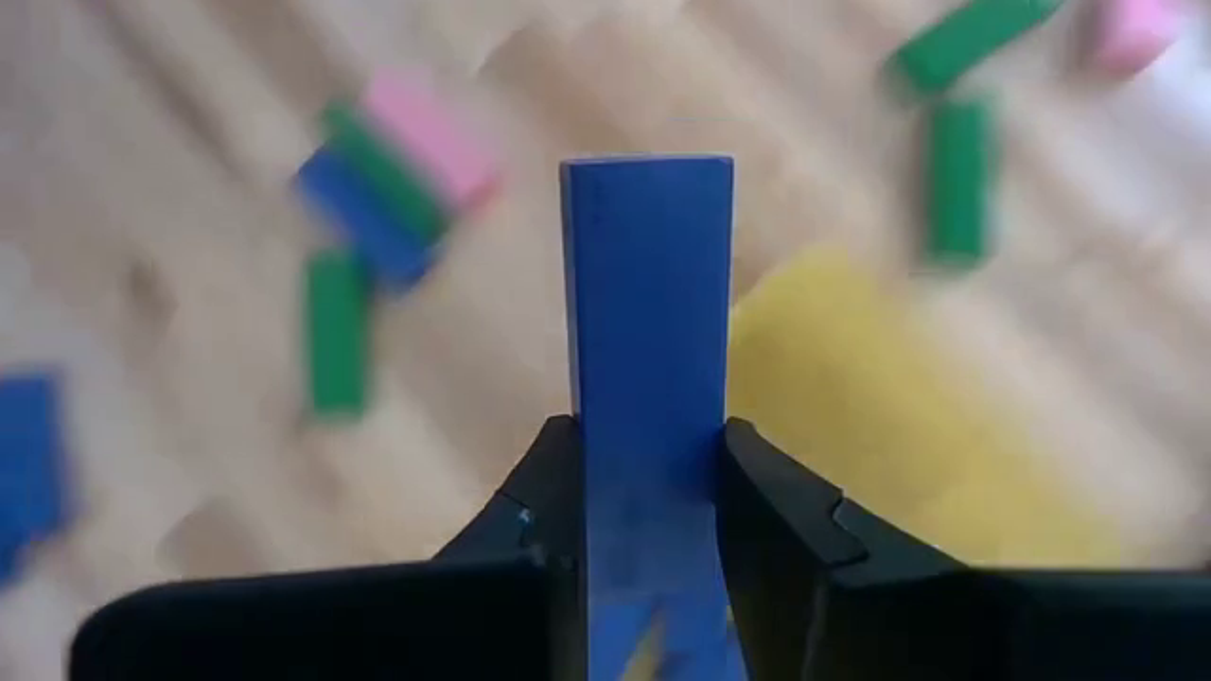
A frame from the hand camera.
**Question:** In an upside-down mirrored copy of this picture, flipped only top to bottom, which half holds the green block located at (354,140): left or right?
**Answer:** Left

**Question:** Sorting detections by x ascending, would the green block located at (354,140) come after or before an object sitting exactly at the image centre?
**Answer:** Before

